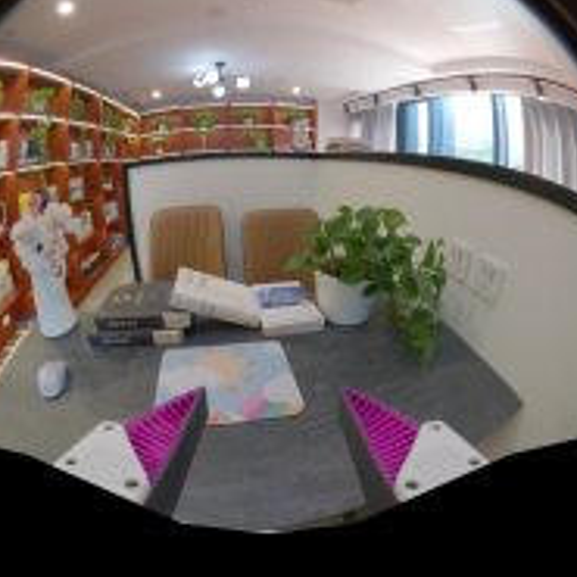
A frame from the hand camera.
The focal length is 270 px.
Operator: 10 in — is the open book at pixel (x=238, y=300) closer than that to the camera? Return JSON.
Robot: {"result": false}
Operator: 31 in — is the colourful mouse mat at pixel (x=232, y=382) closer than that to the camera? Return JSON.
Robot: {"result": true}
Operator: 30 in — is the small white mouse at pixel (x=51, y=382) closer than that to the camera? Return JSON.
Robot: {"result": true}
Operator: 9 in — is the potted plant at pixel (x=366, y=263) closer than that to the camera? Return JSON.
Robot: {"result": false}
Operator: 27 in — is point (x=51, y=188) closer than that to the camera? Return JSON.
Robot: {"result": false}
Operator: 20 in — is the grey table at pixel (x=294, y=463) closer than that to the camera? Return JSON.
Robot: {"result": true}
